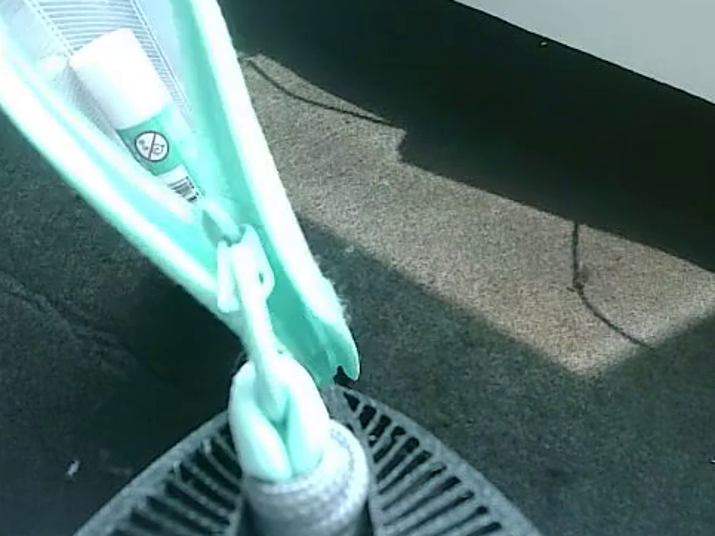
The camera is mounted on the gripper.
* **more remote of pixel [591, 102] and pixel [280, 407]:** Pixel [591, 102]
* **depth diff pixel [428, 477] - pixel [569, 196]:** -10 inches
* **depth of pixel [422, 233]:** 14 inches
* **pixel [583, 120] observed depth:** 15 inches
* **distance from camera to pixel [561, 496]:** 11 inches
